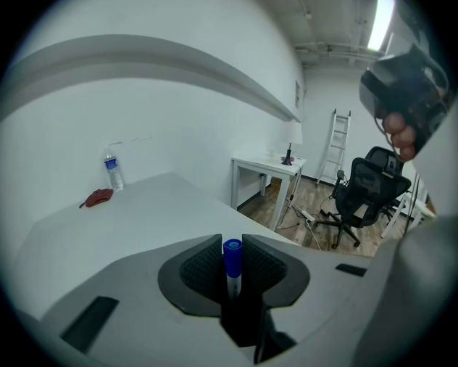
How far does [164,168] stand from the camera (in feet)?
1.789

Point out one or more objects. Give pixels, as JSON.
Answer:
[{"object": "blue cap", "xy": [233, 251]}, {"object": "water bottle", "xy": [112, 170]}]

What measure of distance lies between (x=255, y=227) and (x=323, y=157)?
2.694 m

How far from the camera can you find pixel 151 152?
0.468 metres

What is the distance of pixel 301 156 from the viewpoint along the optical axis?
88.99 inches

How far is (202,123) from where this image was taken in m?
0.610

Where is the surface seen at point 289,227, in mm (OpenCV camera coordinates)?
(655, 477, 1034)

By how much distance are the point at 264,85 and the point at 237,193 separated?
1.000 m

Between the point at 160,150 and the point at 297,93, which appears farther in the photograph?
the point at 297,93

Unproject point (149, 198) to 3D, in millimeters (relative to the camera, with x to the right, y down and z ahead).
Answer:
(-298, 59, 355)

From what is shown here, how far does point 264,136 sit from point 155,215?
127.0 cm

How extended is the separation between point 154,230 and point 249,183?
1090mm

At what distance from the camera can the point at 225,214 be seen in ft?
1.065

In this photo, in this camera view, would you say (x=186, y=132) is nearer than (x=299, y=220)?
Yes

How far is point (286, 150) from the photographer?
6.370ft

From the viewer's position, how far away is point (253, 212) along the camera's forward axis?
1277 mm

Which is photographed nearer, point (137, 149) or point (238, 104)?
point (137, 149)

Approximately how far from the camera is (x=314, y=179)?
221.7cm
